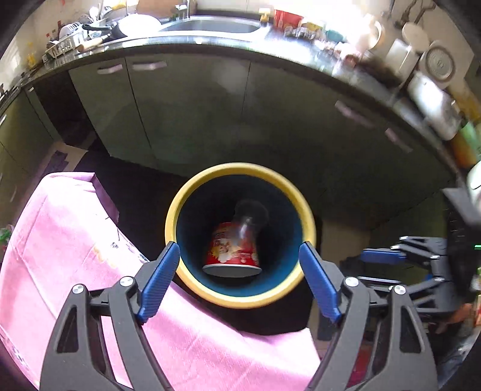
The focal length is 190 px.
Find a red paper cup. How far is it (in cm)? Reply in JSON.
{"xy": [229, 258], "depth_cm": 36.9}
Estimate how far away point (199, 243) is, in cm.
38.0
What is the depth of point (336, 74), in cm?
33.4
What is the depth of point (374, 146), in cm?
46.1
